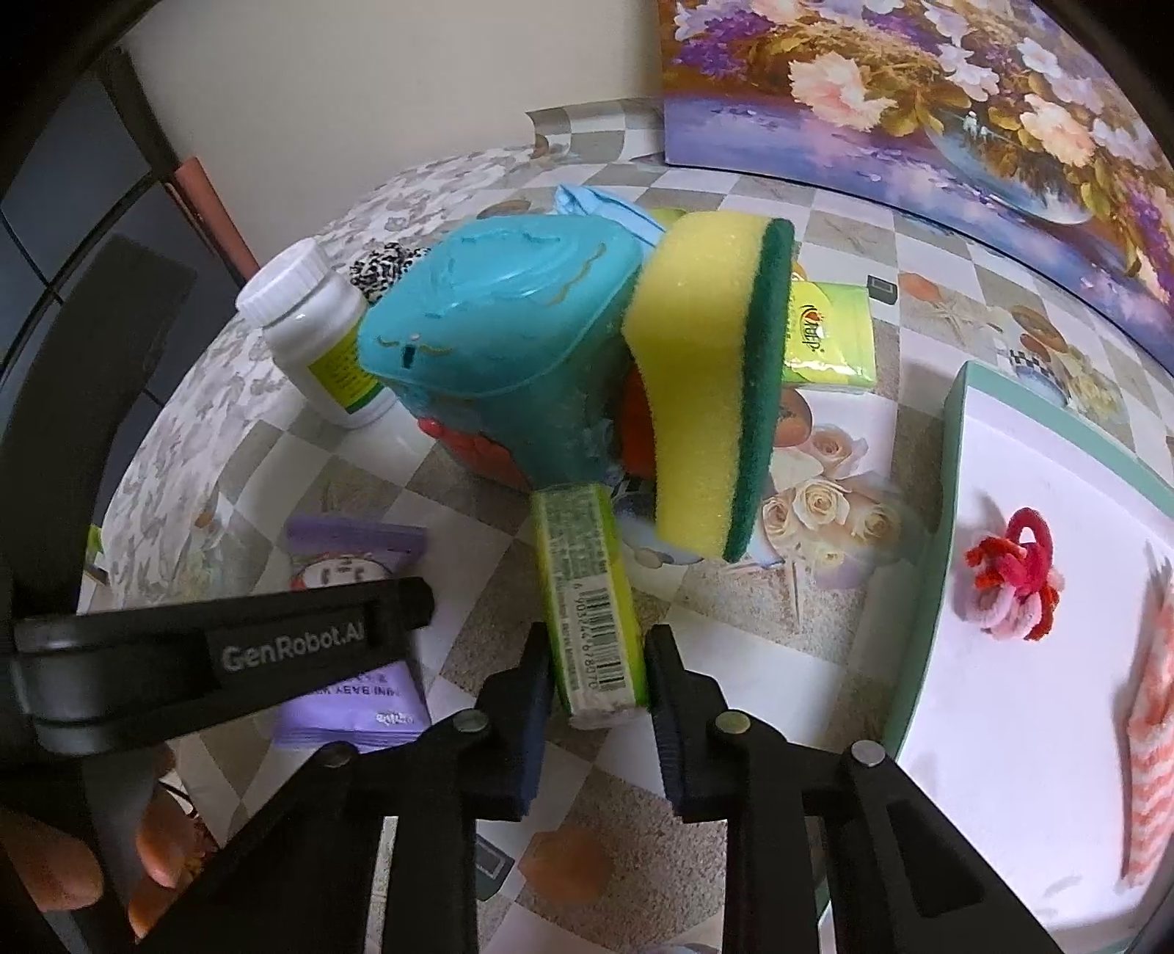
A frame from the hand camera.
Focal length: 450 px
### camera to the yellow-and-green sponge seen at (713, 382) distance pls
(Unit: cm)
8.9 centimetres

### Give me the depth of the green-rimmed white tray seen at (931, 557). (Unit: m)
0.129 metres

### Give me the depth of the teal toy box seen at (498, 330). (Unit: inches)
4.1 inches

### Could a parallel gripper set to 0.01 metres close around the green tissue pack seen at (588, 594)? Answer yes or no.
no

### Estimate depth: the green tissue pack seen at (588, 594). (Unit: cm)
10.9 centimetres

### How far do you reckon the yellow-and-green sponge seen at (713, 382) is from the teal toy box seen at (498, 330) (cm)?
5.5 centimetres

